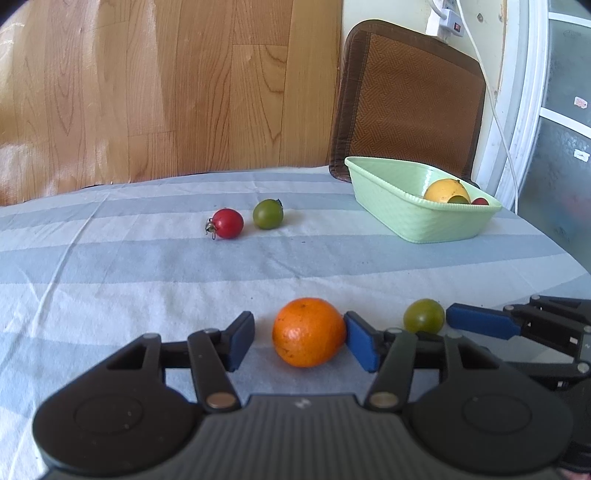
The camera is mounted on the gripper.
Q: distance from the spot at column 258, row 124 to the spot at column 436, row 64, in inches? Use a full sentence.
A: The spot at column 258, row 124 and the spot at column 436, row 64 sit about 14.5 inches from each other.
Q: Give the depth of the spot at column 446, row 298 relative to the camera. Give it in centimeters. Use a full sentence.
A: The spot at column 446, row 298 is at a depth of 20.5 centimeters.
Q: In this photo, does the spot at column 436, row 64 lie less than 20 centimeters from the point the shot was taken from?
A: no
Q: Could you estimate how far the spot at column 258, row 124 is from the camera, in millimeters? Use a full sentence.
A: The distance from the camera to the spot at column 258, row 124 is 425 millimeters.
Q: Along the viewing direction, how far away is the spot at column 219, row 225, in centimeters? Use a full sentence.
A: From where the picture was taken, the spot at column 219, row 225 is about 23.5 centimeters away.
